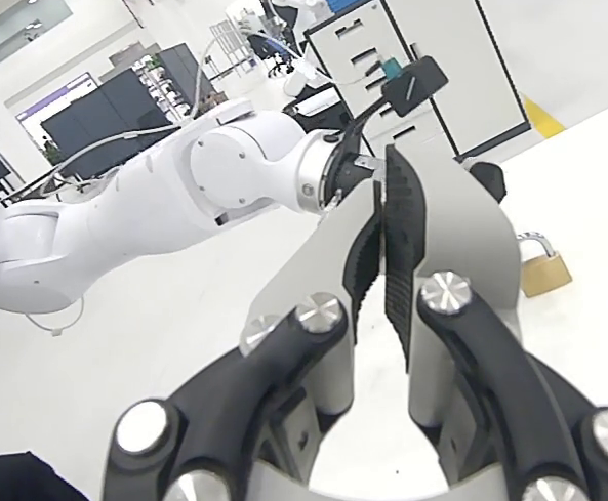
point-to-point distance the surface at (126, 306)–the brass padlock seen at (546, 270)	10.6 ft
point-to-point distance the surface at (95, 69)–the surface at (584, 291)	23.4 ft
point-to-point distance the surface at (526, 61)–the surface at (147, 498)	11.5 ft
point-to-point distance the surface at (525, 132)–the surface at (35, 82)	21.0 ft
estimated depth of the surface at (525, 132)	7.4 ft
